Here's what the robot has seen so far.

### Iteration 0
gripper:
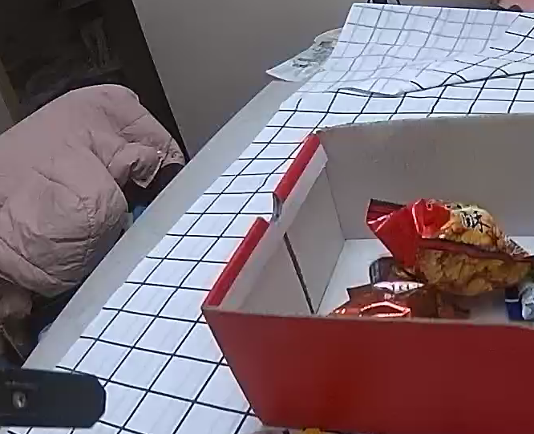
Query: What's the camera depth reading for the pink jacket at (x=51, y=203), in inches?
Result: About 43.0 in.
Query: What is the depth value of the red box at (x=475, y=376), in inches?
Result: Close to 10.9 in.

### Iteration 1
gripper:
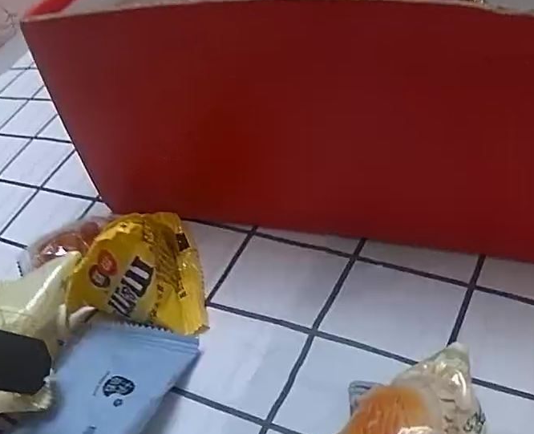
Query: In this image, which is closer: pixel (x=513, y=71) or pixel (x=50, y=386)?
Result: Pixel (x=513, y=71) is nearer.
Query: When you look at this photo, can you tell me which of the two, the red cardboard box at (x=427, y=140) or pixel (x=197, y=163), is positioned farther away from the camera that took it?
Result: Looks like pixel (x=197, y=163).
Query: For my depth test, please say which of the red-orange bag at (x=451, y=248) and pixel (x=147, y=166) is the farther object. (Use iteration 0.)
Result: pixel (x=147, y=166)

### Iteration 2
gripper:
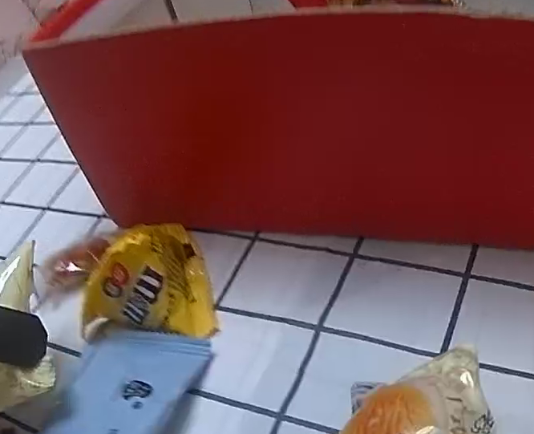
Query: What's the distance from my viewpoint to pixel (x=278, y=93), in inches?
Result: Looks like 7.9 in.
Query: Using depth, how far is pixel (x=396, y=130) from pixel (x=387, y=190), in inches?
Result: Somewhere around 1.2 in.

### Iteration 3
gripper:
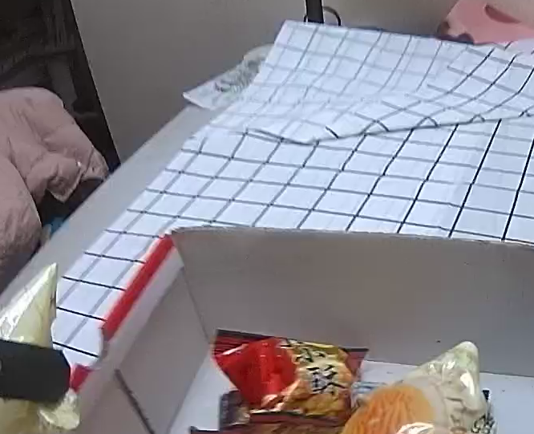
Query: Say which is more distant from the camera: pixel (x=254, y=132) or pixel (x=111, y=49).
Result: pixel (x=111, y=49)

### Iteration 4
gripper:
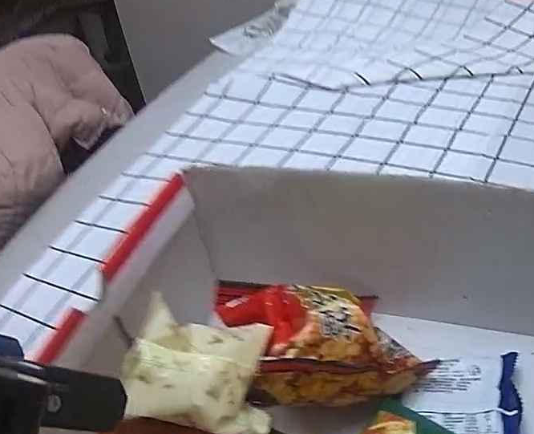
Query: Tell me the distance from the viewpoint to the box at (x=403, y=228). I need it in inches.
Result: About 13.5 in.
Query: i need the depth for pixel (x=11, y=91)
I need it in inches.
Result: Somewhere near 42.5 in.
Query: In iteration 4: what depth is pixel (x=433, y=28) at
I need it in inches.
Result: Approximately 29.8 in.
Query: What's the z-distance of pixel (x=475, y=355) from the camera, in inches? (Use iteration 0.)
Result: The depth is 10.5 in.
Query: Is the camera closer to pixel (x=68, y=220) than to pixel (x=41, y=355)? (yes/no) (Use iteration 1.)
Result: no
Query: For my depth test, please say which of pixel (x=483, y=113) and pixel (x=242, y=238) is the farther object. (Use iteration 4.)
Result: Pixel (x=483, y=113) is the more distant one.
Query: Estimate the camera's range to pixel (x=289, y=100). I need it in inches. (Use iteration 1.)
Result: 7.6 in.
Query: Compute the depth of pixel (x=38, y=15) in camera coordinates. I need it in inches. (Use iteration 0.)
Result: Close to 133.3 in.
